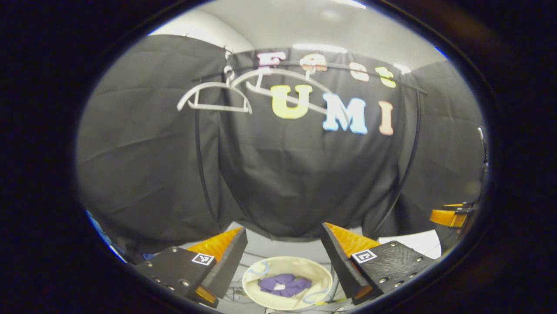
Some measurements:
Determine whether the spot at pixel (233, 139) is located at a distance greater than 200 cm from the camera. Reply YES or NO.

NO.

